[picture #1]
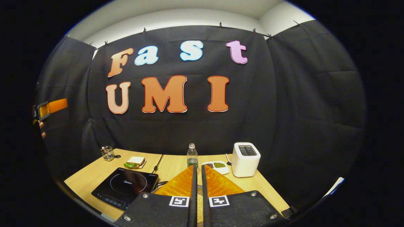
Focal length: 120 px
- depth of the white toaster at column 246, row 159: 0.457 m.
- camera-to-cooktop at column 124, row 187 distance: 0.280 m.
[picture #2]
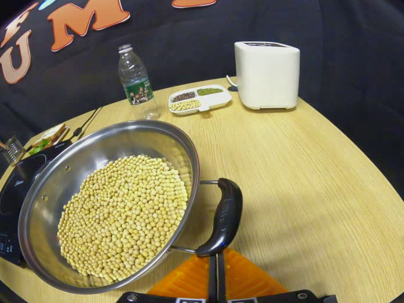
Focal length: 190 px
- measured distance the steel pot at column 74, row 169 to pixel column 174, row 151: 0.190 m.
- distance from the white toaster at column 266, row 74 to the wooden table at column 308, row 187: 0.246 m.
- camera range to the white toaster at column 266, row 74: 0.314 m.
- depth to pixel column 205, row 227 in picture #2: 0.187 m.
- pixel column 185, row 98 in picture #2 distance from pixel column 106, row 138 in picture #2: 0.257 m.
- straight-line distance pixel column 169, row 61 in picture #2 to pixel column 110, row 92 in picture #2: 0.270 m.
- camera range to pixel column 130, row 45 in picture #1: 0.716 m.
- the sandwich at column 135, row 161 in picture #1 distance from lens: 0.529 m.
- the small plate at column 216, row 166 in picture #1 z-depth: 0.574 m.
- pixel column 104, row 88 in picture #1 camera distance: 0.701 m.
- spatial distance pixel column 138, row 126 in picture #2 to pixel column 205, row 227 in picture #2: 0.204 m.
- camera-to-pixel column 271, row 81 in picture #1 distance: 0.833 m.
